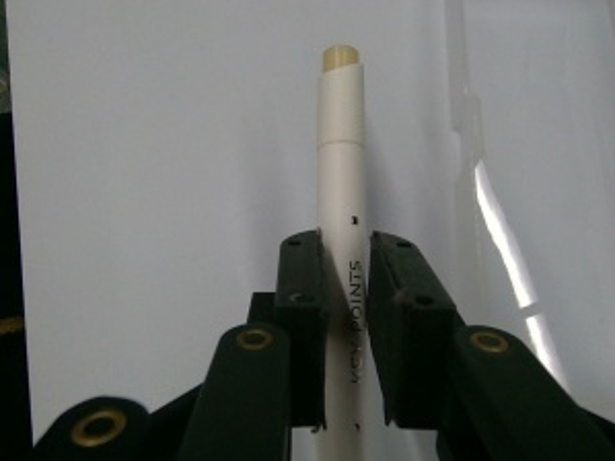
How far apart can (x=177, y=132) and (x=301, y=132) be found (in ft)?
0.153

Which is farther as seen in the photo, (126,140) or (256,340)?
(126,140)

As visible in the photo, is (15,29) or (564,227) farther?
(15,29)

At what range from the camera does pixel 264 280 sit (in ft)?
0.484

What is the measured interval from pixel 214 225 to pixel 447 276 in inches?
3.16

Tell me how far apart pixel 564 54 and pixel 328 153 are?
0.143m

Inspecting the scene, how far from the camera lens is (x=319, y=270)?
0.263 feet

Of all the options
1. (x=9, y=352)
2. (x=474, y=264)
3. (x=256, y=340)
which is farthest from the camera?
(x=9, y=352)

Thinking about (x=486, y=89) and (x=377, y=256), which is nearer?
(x=377, y=256)

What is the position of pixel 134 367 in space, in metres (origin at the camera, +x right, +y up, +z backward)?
(-0.054, -0.043, -0.138)

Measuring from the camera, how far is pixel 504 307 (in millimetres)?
144

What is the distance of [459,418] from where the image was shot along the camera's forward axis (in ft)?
0.214

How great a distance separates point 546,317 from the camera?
0.468 ft

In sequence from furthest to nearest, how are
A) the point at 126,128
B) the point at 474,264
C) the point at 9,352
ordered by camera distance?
the point at 9,352, the point at 126,128, the point at 474,264

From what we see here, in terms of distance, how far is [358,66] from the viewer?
9.7 cm

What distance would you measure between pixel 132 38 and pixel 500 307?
176 mm

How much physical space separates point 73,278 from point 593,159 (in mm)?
188

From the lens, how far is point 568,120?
0.169 meters

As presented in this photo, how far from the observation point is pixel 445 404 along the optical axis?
0.070m

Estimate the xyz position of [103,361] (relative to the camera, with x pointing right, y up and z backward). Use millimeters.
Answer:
(-64, -41, -139)

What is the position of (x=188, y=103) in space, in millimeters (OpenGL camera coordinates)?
(-46, 49, -173)

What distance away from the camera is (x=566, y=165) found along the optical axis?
16.2 centimetres

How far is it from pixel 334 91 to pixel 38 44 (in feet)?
0.513
